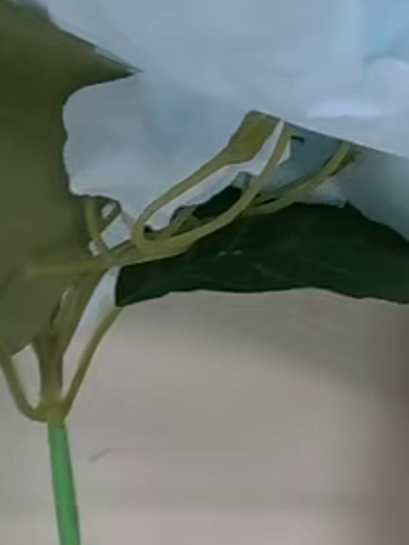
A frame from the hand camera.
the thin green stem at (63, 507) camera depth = 20 centimeters
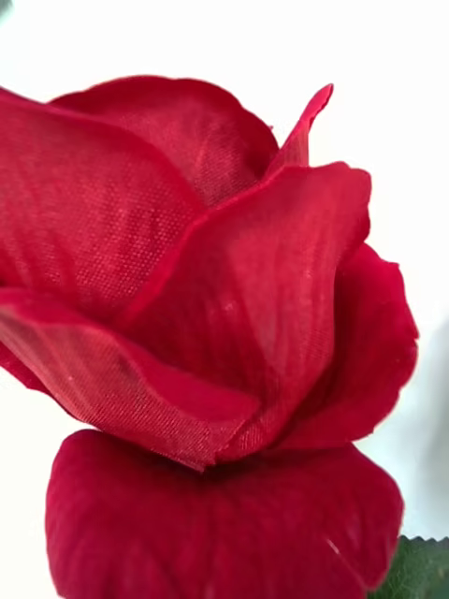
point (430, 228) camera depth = 14 centimeters
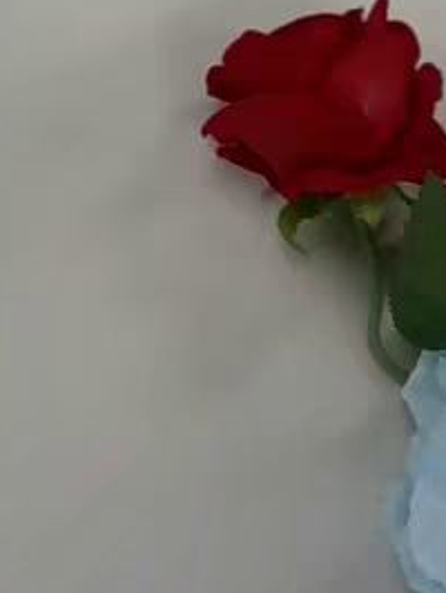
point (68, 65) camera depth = 32 centimeters
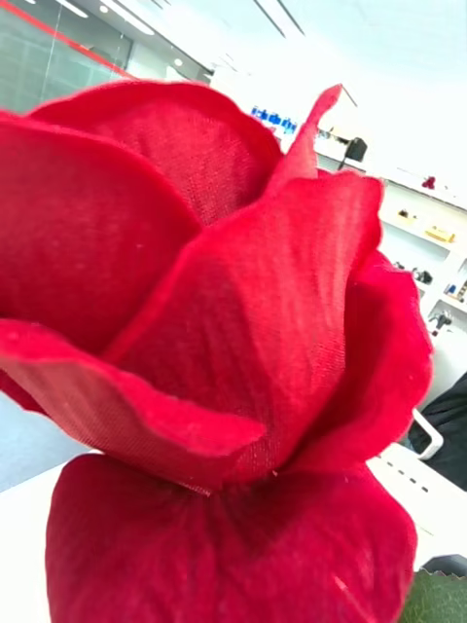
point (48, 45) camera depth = 458 centimeters
